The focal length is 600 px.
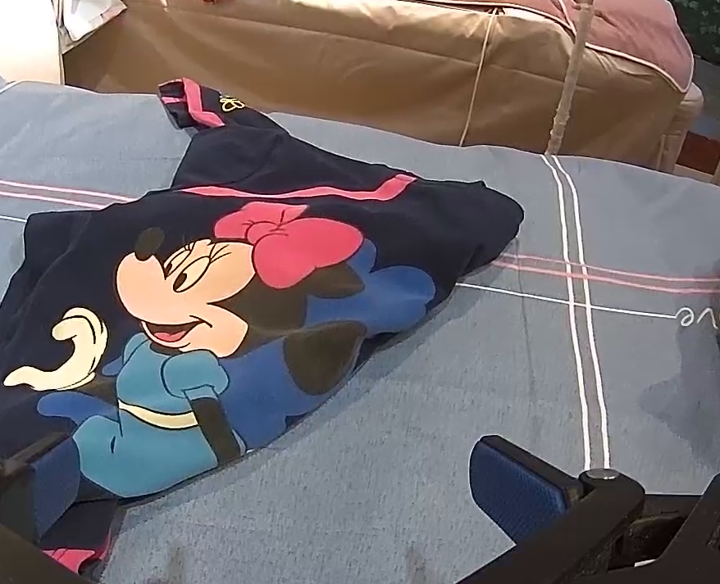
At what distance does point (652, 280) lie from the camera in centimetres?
45.5

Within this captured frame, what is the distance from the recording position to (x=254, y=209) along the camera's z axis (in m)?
0.432

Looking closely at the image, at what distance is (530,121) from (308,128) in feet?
2.406

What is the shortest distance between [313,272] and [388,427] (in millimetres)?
122

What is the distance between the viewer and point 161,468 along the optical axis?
0.295 m

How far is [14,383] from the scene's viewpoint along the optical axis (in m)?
0.323

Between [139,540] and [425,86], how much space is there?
1.067 metres

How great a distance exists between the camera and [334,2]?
3.634ft

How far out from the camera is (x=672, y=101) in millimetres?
1139

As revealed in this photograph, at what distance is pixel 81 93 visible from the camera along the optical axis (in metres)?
0.604

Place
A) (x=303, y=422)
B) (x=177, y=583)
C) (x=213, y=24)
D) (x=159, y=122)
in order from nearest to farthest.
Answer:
(x=177, y=583) < (x=303, y=422) < (x=159, y=122) < (x=213, y=24)

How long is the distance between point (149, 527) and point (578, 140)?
116.0 cm

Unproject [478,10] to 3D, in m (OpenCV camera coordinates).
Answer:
(0.244, -0.543, 1.091)

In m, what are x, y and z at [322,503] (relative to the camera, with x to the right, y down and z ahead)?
(-0.017, 0.108, 0.300)

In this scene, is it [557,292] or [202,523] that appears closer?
[202,523]

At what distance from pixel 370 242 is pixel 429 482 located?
0.190 meters

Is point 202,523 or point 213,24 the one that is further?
point 213,24

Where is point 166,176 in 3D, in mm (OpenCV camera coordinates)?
(-165, -100, 503)

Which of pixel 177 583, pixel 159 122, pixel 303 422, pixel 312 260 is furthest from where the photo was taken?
pixel 159 122

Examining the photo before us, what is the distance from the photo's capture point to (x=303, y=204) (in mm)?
450

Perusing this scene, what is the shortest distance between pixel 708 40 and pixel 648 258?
3.415 meters

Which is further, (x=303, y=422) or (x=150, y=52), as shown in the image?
(x=150, y=52)

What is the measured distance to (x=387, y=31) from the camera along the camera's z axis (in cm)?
111.1
